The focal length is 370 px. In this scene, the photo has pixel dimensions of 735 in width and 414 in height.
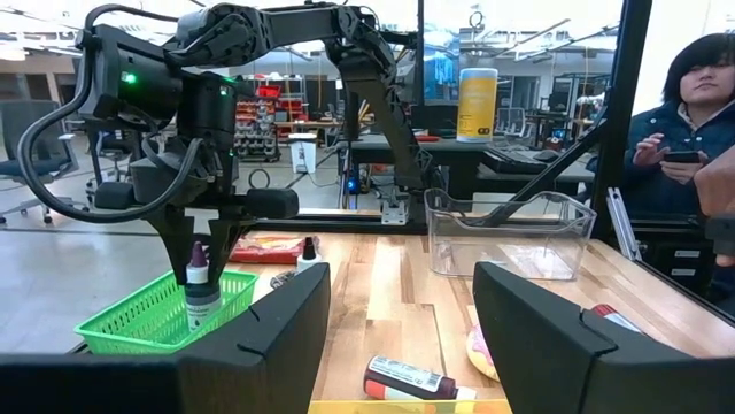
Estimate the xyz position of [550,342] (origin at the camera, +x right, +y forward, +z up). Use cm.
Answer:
(3.4, 7.0, -2.5)

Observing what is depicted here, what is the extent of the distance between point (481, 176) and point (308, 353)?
1.081 meters

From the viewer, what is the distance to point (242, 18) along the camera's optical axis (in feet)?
1.191

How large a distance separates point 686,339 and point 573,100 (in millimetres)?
4286

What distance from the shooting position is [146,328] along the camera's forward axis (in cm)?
42.1

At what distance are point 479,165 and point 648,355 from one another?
3.743 ft

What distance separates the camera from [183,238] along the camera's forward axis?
373 mm

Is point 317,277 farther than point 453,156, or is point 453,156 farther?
point 453,156

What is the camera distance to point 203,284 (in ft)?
1.250

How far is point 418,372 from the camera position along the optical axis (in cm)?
32.4

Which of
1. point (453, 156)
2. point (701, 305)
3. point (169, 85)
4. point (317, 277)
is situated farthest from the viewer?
point (453, 156)

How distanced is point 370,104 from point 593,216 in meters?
0.383

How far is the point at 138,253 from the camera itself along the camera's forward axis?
2.801 m

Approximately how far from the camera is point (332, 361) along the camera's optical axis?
0.388 m

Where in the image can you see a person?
(689, 105)

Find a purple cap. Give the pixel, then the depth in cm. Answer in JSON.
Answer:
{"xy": [199, 257], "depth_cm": 37.7}

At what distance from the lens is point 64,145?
340.1 centimetres

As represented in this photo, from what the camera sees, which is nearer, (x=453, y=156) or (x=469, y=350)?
(x=469, y=350)

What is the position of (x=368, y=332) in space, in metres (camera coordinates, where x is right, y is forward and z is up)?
(-0.003, 0.439, -0.144)
